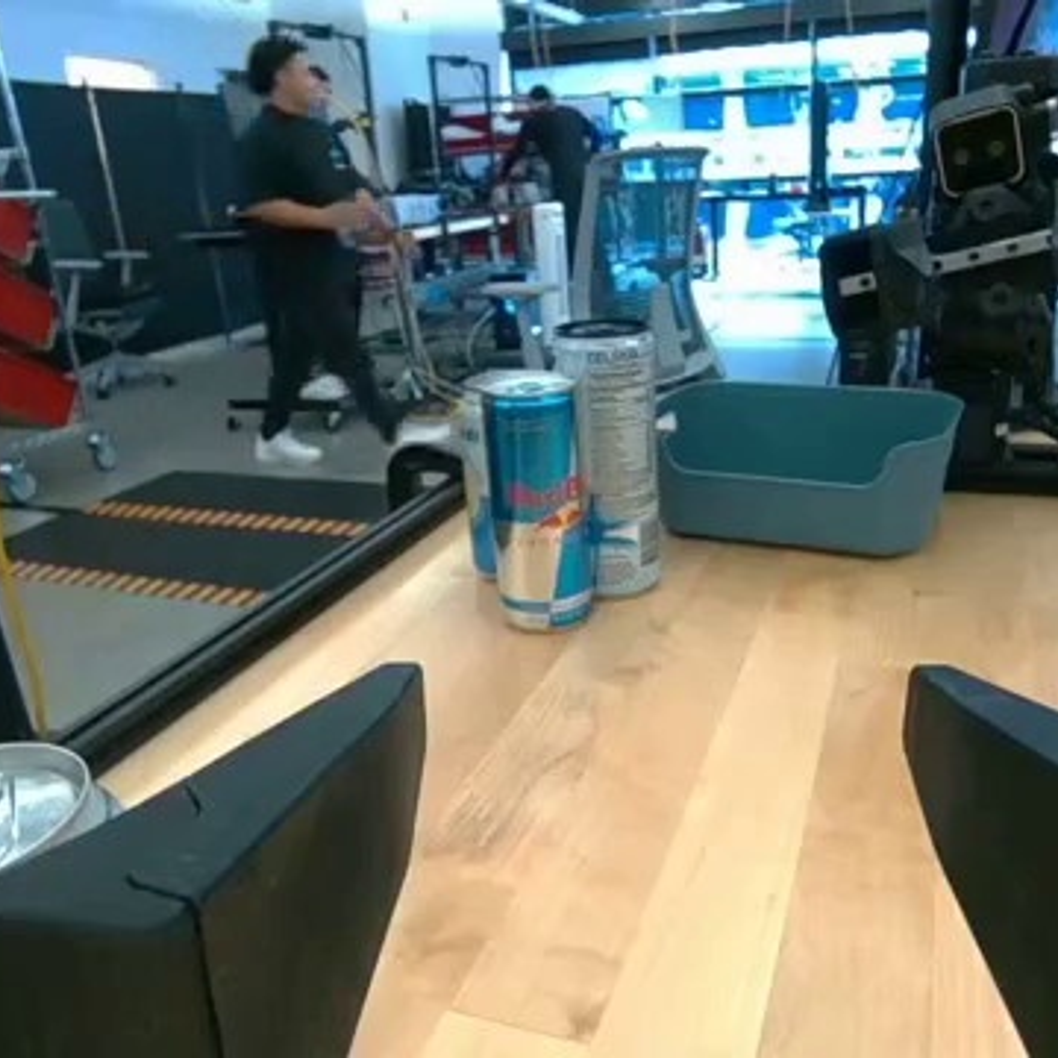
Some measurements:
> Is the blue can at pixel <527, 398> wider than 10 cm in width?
no
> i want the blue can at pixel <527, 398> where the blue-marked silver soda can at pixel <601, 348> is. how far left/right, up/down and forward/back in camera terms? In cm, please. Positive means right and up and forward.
(4.0, 3.3, 2.7)
